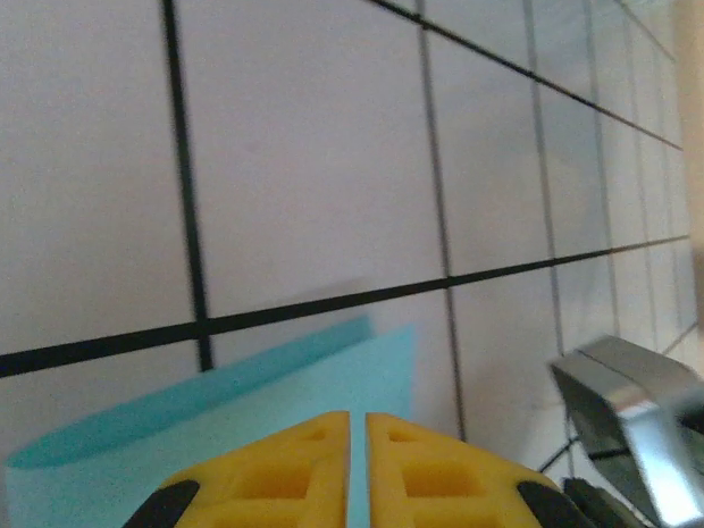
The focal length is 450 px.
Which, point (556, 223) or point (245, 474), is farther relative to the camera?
point (556, 223)

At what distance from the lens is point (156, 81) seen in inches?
3.91

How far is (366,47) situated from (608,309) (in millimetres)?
250

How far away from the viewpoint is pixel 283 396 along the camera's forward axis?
0.12 meters

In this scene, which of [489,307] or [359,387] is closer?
[359,387]

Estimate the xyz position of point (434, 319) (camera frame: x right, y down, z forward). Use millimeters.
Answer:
(30, 20, 165)

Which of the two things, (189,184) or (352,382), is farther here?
(352,382)

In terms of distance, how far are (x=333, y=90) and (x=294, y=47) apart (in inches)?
0.66

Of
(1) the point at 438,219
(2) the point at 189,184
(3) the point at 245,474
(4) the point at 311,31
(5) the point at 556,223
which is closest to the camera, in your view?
(3) the point at 245,474

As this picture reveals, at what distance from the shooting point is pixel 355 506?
0.13 metres

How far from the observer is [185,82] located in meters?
0.10

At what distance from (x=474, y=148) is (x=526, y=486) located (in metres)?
0.16

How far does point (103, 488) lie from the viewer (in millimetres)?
87

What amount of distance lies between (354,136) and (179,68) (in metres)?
0.06

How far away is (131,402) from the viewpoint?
9.1 centimetres

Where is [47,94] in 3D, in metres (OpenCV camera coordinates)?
(-0.058, -0.032, 0.085)

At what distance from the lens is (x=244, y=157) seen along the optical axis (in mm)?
114

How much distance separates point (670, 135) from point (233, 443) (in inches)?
21.79

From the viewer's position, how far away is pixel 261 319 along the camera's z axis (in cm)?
11.4

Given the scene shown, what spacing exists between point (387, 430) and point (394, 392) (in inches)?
2.69

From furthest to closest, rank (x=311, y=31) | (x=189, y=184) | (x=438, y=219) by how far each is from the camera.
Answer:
(x=438, y=219) → (x=311, y=31) → (x=189, y=184)

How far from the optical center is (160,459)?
94mm

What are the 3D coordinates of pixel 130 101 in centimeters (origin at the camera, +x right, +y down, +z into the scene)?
(-4.7, -3.5, 9.5)
